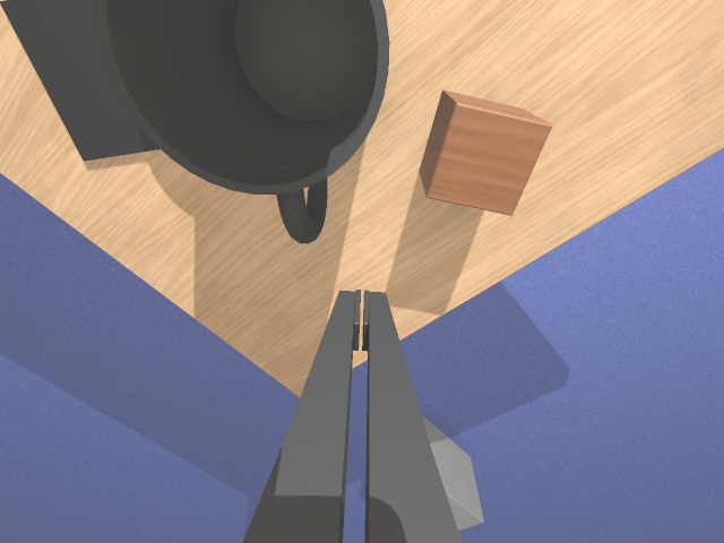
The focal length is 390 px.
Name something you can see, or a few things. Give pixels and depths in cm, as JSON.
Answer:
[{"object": "mug", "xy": [252, 89], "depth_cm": 19.7}, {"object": "block", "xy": [481, 153], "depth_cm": 17.4}, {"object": "tile", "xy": [77, 75], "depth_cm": 20.0}]

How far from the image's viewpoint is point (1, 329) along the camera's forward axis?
135.1cm

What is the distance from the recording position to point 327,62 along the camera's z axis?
0.630ft

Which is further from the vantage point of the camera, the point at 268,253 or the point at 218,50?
the point at 268,253

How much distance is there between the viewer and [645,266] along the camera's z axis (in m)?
1.12

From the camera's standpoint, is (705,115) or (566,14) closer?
(566,14)

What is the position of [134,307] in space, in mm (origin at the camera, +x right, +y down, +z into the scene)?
(-752, 117, 1275)

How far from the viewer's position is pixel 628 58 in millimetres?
189

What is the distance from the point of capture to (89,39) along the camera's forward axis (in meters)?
0.19

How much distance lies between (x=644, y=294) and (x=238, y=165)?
1380 millimetres

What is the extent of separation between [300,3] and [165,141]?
0.11 metres

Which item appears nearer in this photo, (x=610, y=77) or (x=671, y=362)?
(x=610, y=77)

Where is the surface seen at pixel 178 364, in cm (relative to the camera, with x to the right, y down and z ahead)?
(-67.0, 34.0, 140.9)

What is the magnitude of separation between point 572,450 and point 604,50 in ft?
5.88

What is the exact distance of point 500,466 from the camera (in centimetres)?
166.0

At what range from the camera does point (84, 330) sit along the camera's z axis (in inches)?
52.72

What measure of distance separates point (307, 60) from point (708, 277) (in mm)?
1411

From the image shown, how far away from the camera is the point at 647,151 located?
212mm
